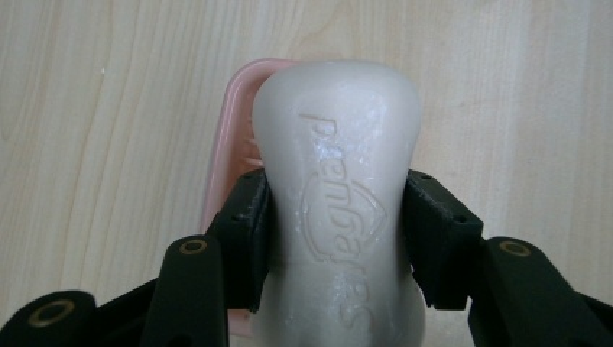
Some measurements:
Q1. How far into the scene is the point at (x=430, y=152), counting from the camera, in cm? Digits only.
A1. 16.4

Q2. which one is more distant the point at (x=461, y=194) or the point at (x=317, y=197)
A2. point at (x=461, y=194)

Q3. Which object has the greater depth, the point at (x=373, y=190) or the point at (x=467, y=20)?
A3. point at (x=467, y=20)

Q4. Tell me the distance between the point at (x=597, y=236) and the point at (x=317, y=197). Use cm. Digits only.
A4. 16.5

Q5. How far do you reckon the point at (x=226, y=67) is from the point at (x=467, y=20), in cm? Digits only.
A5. 13.5

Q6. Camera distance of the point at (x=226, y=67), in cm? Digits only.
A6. 17.8

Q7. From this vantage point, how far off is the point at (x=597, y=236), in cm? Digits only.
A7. 15.4

